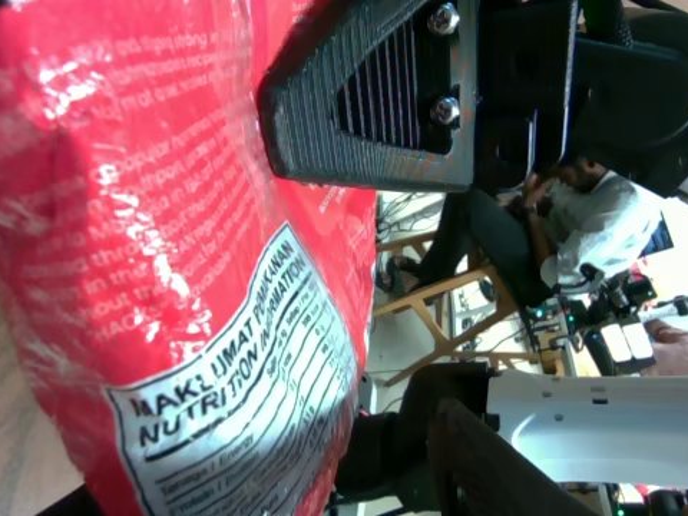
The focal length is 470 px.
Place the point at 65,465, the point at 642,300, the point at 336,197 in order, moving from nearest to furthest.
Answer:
1. the point at 336,197
2. the point at 65,465
3. the point at 642,300

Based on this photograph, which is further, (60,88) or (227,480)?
(227,480)

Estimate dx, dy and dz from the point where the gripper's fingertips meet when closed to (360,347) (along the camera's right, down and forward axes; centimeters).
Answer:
(1.0, -1.4, 0.6)

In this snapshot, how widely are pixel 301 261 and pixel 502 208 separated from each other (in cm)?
184.8

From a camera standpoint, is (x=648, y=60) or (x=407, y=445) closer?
(x=648, y=60)

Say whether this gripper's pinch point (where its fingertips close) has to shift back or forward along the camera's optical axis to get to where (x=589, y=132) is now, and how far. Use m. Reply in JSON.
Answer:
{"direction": "forward", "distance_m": 0.087}

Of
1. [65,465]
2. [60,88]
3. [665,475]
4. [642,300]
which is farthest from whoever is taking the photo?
[642,300]

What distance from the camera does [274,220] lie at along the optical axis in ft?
0.241

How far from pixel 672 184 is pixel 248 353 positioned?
19.7cm

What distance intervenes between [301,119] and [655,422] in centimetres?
29.2

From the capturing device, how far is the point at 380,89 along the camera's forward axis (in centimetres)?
10.1

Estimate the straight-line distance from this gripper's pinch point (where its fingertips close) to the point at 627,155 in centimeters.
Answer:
16.5

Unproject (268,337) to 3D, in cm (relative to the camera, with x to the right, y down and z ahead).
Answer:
(-1.1, 1.1, 6.7)

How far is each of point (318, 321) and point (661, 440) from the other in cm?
27.6

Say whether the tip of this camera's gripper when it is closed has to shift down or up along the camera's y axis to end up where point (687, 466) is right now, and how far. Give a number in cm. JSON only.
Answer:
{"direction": "down", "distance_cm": 8.1}

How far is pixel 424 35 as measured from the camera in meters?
0.114

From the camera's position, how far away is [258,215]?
2.67 inches

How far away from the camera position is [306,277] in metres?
0.082

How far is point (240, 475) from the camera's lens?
0.063 metres

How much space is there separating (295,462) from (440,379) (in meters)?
0.289

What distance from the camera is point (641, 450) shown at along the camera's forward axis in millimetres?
272

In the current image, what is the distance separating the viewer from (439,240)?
1999mm

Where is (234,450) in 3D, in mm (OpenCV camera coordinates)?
(-15, 26, 61)

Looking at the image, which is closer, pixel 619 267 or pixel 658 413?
pixel 658 413

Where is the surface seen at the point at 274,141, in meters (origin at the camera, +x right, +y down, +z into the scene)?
(-0.011, -0.019, 0.075)

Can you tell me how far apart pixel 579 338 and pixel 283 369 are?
1953 millimetres

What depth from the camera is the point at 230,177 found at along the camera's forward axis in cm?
6.0
